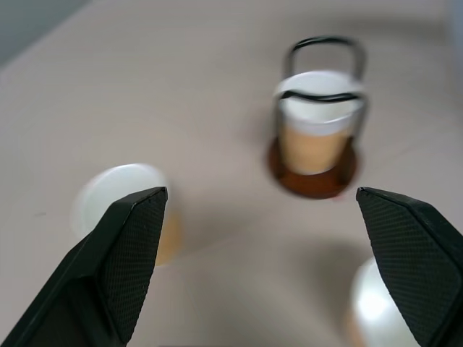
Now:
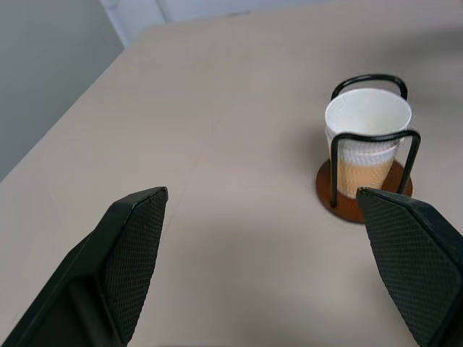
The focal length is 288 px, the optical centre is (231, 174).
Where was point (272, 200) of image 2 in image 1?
[222, 169]
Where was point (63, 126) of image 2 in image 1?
[12, 76]
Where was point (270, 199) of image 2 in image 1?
[220, 168]
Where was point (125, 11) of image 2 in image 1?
out of view
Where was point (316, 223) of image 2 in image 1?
[263, 195]
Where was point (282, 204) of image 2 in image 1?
[231, 173]
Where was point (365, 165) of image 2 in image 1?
[314, 134]
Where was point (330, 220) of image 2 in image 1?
[278, 193]
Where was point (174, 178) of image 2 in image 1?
[124, 140]
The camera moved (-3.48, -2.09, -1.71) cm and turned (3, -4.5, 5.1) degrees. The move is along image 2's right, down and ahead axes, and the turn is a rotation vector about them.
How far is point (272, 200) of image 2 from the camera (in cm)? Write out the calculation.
In image 1: (222, 169)
Lens distortion: small
With the camera's turn undone = (222, 169) rotated by (-3, 4.5, -5.1) degrees = (245, 184)
Shift in x = 245 - 272 = -27 px
Pixels from centre = 245 - 231 = 14 px
Depth = (focal length * move right - pixels from centre * move ahead) / shift = (288 * (-3.48) - 14 * (-1.71)) / (-27) = (-1002.24 - (-23.94)) / (-27) = -978.3 / (-27) = 36.2 cm
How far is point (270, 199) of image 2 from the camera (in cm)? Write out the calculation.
In image 1: (220, 168)
Lens distortion: small
With the camera's turn undone = (220, 168) rotated by (-3, 4.5, -5.1) degrees = (243, 183)
Shift in x = 243 - 270 = -27 px
Pixels from centre = 243 - 231 = 12 px
Depth = (focal length * move right - pixels from centre * move ahead) / shift = (288 * (-3.48) - 12 * (-1.71)) / (-27) = (-1002.24 - (-20.52)) / (-27) = -981.72 / (-27) = 36.4 cm
